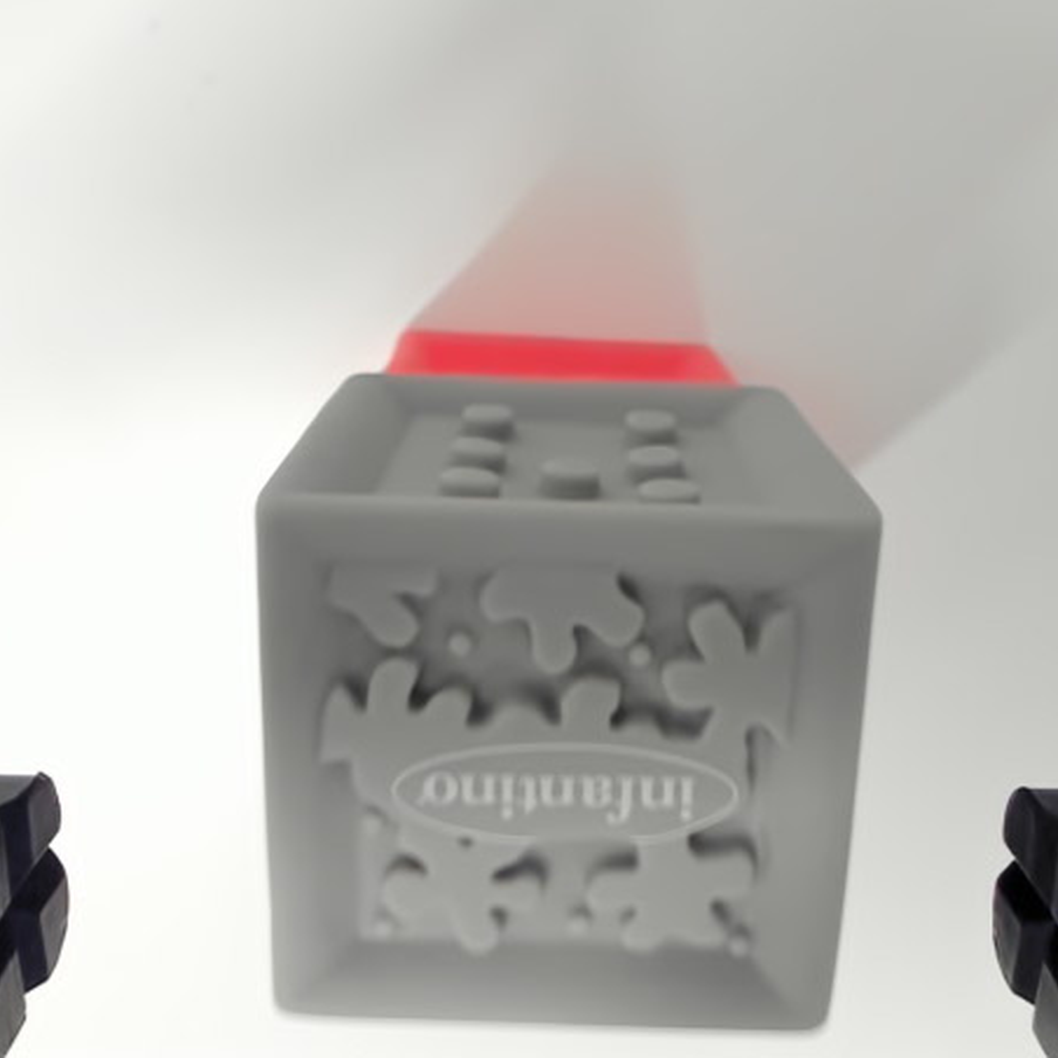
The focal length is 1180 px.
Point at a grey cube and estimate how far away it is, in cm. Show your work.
Position in the image: (565, 612)
Endpoints: (266, 692), (860, 711)
Size in pixels = √((860 - 266)² + (711 - 692)²) = 594 px
True size ≈ 5.5 cm
Distance from the camera = focal length × true size / size in pixels = 1180 × 5.5 / 594 = 10.9 cm
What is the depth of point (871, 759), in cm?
22.9
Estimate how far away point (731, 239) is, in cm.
19.9
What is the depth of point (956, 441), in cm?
21.0
